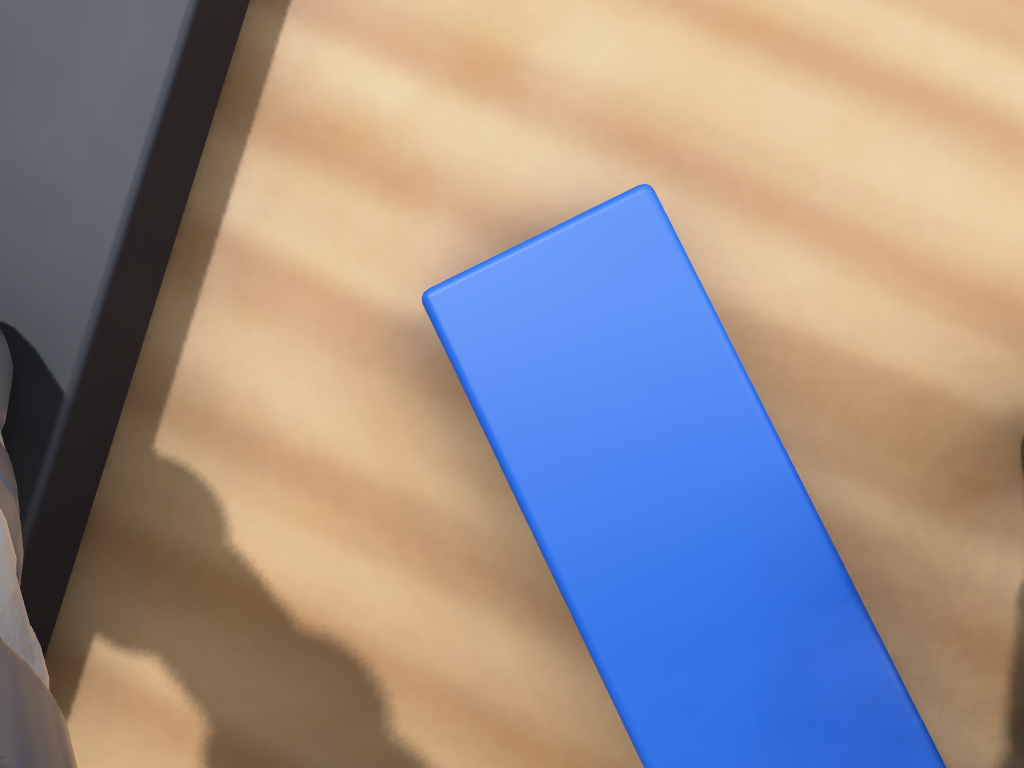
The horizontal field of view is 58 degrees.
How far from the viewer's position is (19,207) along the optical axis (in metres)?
0.16

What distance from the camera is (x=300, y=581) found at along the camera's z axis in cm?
17.4

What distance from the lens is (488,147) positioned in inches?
6.97

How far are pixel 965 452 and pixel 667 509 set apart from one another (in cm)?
5.8

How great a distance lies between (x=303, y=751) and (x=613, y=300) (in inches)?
3.98

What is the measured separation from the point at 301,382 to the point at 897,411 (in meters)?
0.11

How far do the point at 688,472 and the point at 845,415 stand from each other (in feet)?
0.12

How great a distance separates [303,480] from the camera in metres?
0.18

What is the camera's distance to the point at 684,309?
0.16m

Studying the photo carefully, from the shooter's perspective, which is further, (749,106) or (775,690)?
(749,106)

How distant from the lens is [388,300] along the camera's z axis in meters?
0.18

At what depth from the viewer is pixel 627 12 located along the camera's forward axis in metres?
0.18

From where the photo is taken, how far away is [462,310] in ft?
0.52

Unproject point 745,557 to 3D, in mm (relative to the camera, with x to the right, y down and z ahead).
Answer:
(39, 29, 154)

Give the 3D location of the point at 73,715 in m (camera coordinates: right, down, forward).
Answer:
(-0.083, 0.063, 0.176)

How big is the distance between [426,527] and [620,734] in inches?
2.03

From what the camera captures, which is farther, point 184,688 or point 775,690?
point 184,688

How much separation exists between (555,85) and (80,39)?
86 millimetres

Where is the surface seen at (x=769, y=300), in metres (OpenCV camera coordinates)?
(0.048, -0.015, 0.171)

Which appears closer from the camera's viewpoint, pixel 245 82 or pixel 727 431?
pixel 727 431

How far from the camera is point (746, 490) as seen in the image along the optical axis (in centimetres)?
15.5
